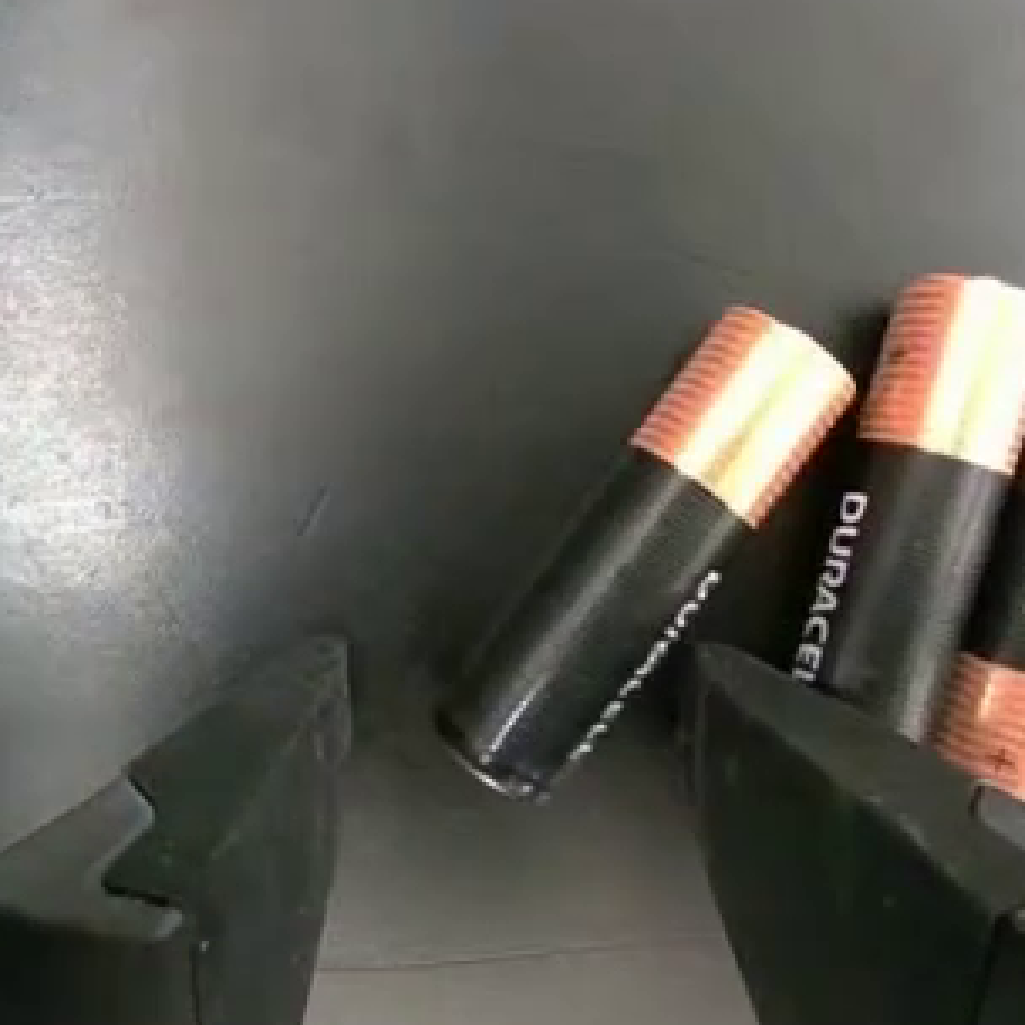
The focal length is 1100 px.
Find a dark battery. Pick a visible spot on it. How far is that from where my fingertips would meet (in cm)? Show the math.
Where the fingertips would meet: pixel (509, 697), depth ≈ 11.0 cm
Dark battery: pixel (746, 413), depth ≈ 10.1 cm
Ahead = object depth - fingertip depth = 10.1 - 11.0 = -0.9 cm
Right of the fingertips ≈ 2.1 cm
Down from the fingertips ≈ -2.8 cm
Straight-line distance = √(ahead² + right² + down²) = √((-0.9)² + 2.1² + (-2.8)²) = 3.6 cm
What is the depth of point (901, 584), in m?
0.10
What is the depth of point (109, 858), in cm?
6.3
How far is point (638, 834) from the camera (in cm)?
11.3
